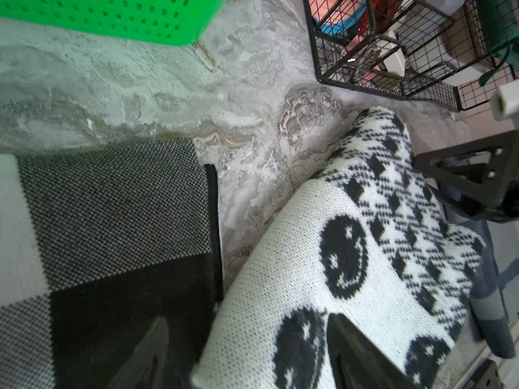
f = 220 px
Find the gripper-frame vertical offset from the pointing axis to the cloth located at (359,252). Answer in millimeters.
Move 30 mm down.
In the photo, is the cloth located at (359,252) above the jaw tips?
Yes.
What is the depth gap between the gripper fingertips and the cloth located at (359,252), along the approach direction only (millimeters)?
Still 80 mm.
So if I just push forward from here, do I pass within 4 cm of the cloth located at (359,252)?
No
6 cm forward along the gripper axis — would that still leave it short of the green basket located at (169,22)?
Yes
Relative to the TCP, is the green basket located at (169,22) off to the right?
No
